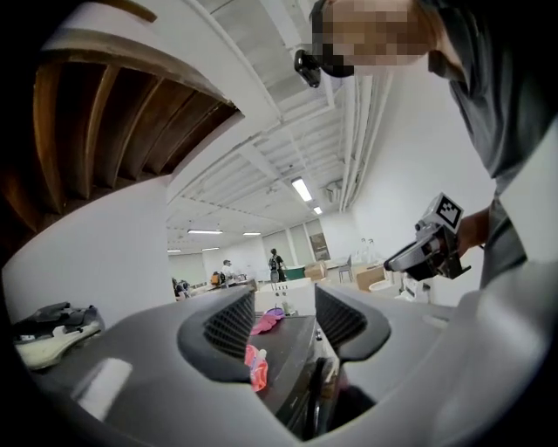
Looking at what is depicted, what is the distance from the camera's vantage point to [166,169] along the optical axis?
1.243 metres

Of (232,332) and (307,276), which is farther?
(307,276)

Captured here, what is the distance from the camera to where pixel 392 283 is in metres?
1.821

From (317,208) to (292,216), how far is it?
107.3cm

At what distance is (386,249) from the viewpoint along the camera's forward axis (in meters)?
2.472

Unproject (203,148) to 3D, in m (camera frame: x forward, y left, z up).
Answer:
(1.086, 0.779, 0.736)

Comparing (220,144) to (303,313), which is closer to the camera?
(220,144)

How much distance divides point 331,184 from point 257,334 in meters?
3.340

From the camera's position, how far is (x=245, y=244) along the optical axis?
5036 millimetres

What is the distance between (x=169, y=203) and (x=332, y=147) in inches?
109.27

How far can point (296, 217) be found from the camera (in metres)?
4.964

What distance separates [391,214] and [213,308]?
2697 millimetres

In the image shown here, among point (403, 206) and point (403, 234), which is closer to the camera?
point (403, 206)

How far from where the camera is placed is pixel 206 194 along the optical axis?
2218 millimetres

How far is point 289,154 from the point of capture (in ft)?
6.141

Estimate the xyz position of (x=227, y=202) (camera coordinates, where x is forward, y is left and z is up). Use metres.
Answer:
(2.803, 1.219, 0.456)

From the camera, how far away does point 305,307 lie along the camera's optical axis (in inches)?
106.06
